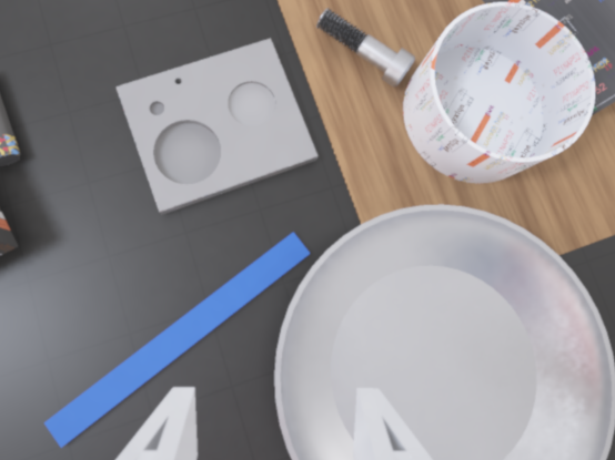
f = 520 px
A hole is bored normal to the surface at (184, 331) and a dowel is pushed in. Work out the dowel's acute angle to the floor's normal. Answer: 0 degrees
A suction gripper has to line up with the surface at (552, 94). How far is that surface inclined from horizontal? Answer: 89 degrees
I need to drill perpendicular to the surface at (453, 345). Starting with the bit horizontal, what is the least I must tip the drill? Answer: 90 degrees
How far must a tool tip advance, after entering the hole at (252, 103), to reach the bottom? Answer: 0.3 cm
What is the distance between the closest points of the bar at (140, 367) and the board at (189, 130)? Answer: 4.1 cm
